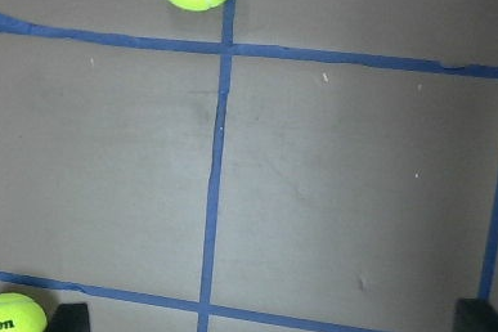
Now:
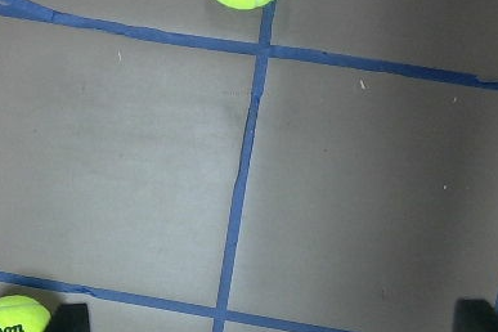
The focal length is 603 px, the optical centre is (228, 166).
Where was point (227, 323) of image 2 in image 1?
[211, 317]
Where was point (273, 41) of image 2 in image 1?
[235, 40]
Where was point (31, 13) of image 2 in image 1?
[10, 28]
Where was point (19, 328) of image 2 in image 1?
[10, 323]
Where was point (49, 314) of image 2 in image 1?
[44, 312]
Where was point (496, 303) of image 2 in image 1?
[477, 291]
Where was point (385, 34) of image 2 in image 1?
[345, 26]
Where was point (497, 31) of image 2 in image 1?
[458, 16]
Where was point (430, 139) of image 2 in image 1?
[397, 128]
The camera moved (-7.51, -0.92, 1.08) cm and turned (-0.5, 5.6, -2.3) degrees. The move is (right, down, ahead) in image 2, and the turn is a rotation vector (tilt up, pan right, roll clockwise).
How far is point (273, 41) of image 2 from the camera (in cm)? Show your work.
In image 1: (235, 40)
Lens distortion: small
With the camera's turn undone = (235, 40) rotated by (0.5, -5.6, 2.3) degrees = (181, 33)
Parallax in x = 181 − 273 = -92 px
Pixels from centre = 181 − 228 = -47 px
Depth = (focal length × move right − pixels from centre × move ahead) ÷ parallax = (603 × (-7.51) − (-47) × 1.08) ÷ (-92) = (-4528.53 − (-50.76)) ÷ (-92) = -4477.77 ÷ (-92) = 48.7 cm
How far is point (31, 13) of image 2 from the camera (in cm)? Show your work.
In image 1: (10, 28)
Lens distortion: small
With the camera's turn undone = (10, 28) rotated by (0.5, -5.6, 2.3) degrees = (-54, 6)
Parallax in x = -54 − 31 = -85 px
Pixels from centre = -54 − 228 = -282 px
Depth = (focal length × move right − pixels from centre × move ahead) ÷ parallax = (603 × (-7.51) − (-282) × 1.08) ÷ (-85) = (-4528.53 − (-304.56)) ÷ (-85) = -4223.97 ÷ (-85) = 49.7 cm
